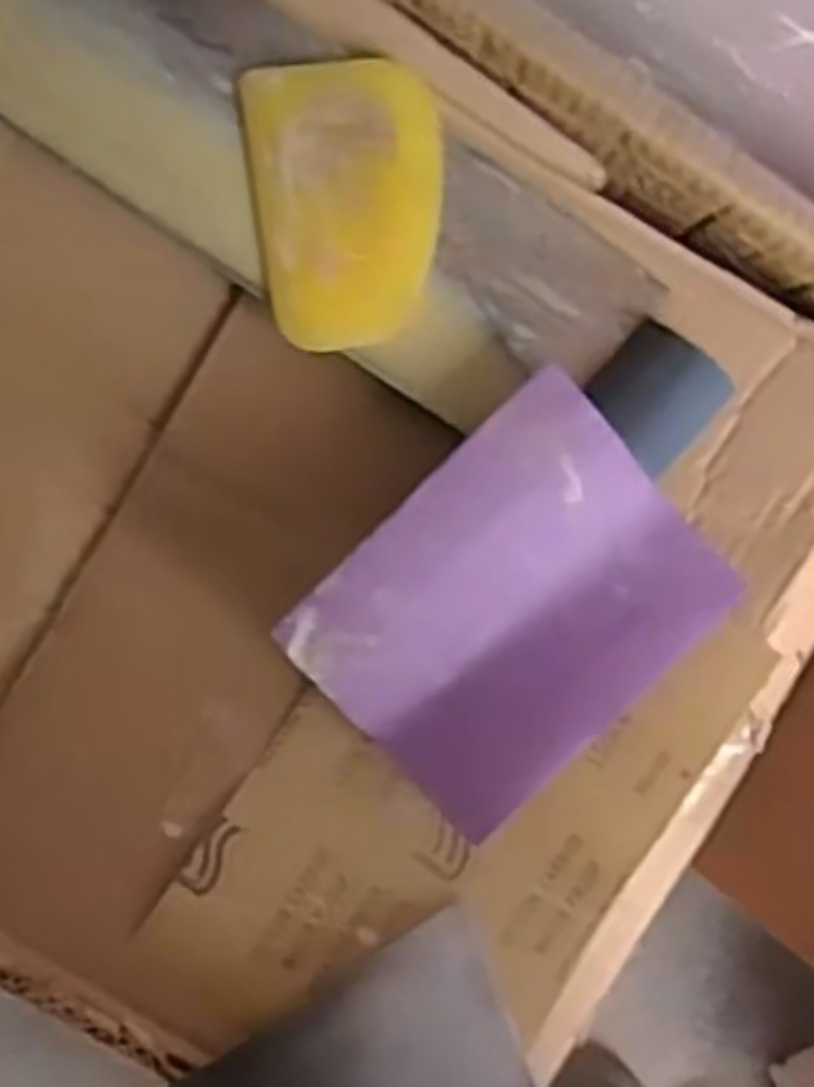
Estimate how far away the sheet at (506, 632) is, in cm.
47.0
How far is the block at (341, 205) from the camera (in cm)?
46.3
